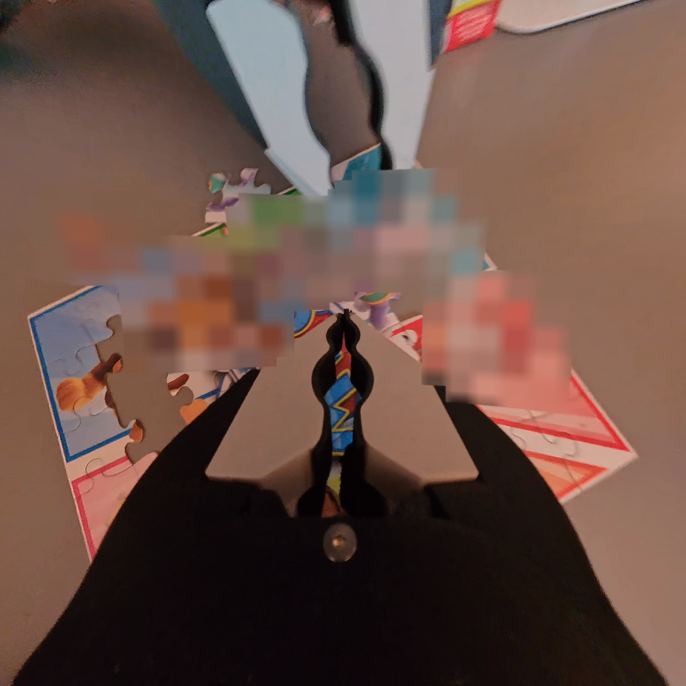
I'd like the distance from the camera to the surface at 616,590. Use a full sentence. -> Seen from the camera, the surface at 616,590 lies at a depth of 13.0 centimeters.
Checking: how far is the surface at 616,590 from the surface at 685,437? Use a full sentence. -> The distance from the surface at 616,590 to the surface at 685,437 is 8.2 centimeters.
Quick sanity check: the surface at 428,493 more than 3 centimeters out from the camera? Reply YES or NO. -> YES
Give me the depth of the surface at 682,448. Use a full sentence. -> From where the picture was taken, the surface at 682,448 is about 14.3 centimeters away.
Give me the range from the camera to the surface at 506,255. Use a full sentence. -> From where the picture was taken, the surface at 506,255 is about 17.2 centimeters away.
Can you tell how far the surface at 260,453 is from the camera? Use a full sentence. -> The estimated depth of the surface at 260,453 from the camera is 6.8 centimeters.
